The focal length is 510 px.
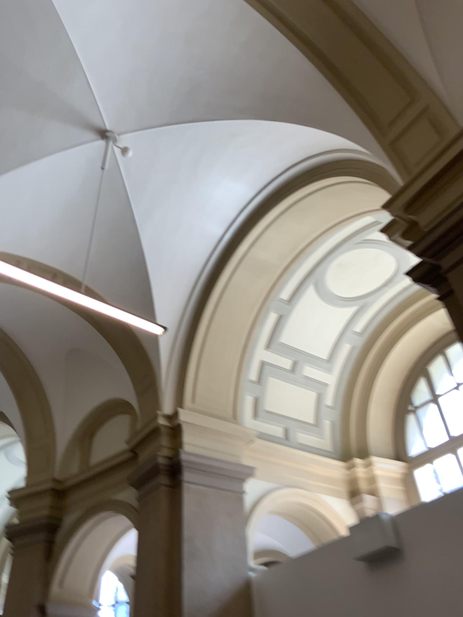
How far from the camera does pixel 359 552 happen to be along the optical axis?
428 cm

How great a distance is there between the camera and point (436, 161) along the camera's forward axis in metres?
3.55

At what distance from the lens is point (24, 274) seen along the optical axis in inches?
149

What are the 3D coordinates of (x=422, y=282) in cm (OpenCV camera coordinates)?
(137, -18, 369)

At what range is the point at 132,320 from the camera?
4.16m

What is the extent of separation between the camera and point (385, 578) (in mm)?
4098

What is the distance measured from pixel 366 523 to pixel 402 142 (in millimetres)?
3186

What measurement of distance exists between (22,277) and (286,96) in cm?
282

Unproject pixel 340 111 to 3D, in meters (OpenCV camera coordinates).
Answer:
(0.93, -1.69, 4.40)

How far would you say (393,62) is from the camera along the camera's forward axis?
4.02 metres

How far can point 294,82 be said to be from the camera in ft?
15.0

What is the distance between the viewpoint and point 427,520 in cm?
401

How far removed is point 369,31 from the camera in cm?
409

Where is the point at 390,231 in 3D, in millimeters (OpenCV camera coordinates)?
(1192, -570, 3857)
